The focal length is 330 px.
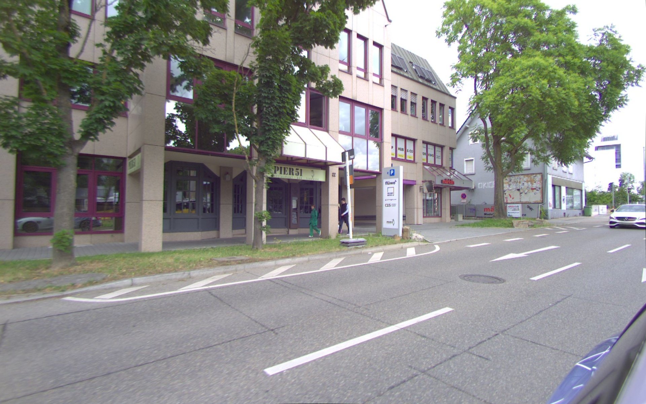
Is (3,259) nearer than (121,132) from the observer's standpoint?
Yes

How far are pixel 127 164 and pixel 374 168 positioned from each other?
11.1m

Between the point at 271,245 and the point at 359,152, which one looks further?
the point at 359,152

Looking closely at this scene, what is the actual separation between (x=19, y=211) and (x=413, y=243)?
13426mm

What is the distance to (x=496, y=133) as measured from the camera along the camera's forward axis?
23.3m

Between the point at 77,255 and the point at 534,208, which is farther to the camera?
the point at 534,208

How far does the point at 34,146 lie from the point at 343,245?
24.8 feet

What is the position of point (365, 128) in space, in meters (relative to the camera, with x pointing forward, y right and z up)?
(16.80, 2.36, 3.36)

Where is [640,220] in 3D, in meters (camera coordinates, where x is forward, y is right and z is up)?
(19.07, 18.37, -1.22)

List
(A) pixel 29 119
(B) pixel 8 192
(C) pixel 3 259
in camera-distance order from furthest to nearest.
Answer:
(B) pixel 8 192
(C) pixel 3 259
(A) pixel 29 119

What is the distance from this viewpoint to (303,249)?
9282 millimetres

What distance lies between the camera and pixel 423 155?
25.4 metres

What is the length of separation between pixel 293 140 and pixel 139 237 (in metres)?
6.05

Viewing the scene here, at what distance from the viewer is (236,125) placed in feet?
31.5

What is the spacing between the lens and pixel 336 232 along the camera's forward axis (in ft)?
49.8

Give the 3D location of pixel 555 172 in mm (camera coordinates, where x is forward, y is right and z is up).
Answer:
(29616, 21044, 2185)

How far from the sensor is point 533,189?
1178 inches

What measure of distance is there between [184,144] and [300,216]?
807cm

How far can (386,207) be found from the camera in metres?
14.8

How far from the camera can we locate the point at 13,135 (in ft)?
20.8

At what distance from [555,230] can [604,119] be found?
7.82m

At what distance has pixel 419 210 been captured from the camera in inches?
961

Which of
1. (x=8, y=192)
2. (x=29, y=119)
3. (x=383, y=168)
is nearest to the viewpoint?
(x=29, y=119)
